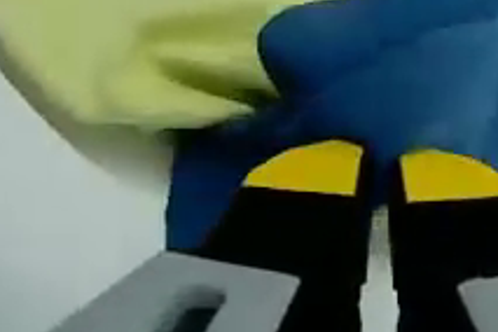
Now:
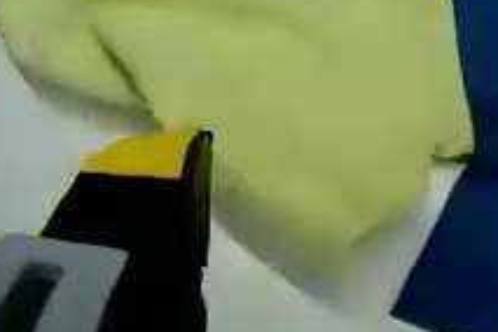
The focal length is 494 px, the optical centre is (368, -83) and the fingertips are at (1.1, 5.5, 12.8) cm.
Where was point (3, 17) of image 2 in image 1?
[18, 64]
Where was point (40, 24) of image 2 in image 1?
[60, 76]
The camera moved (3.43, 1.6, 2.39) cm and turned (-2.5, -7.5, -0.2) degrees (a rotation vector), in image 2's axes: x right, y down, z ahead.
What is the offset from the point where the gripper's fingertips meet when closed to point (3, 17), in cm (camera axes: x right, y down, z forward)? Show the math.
Same point in image 1: (18, 64)
Lens distortion: too large to triangulate
Depth by eye: about 20.0 cm
Right of the camera: about -18.9 cm
Down from the camera: about 5.2 cm
Offset = (right, down, depth) - fingertips = (-18.9, 5.2, 20.0) - (1.1, 5.5, 12.8) = (-20.0, -0.3, 7.2) cm
Between the fingers? no
